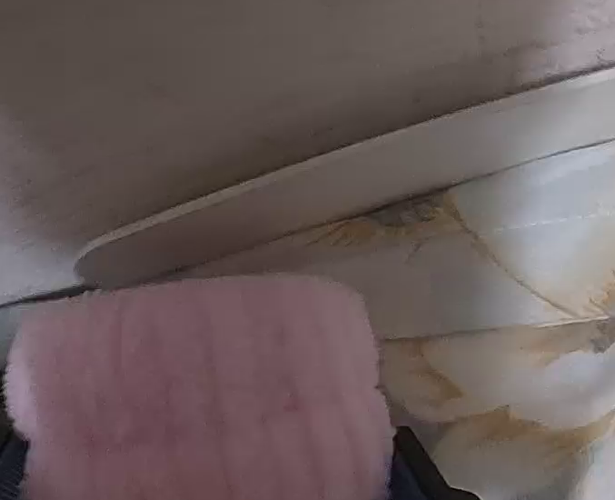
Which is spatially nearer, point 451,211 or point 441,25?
point 441,25

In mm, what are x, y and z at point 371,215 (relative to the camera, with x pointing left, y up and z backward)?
(-14, 7, -119)

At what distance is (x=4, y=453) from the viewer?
0.08 metres

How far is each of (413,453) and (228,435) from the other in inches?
1.35

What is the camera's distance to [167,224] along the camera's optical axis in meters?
0.11

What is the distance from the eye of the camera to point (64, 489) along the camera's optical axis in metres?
0.09

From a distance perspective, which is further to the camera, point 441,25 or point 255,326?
point 255,326

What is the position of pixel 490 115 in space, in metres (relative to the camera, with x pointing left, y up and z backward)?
(-0.034, 0.024, -0.095)

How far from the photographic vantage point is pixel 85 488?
3.40 inches

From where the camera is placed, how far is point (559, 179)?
0.353 ft

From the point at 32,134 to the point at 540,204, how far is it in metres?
0.10

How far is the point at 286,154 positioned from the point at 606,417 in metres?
0.08

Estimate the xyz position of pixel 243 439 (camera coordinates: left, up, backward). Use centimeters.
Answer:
(1.0, -3.3, -9.2)

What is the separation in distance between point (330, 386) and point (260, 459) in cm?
1.8

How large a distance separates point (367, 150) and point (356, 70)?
0.064ft

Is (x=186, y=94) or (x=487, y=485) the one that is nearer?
(x=186, y=94)

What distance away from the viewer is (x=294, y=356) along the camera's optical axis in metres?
0.10

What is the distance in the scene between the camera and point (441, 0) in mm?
71

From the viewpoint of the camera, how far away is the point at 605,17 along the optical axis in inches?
3.03

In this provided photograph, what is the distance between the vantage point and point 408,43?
0.08 m

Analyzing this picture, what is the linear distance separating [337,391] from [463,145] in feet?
0.17
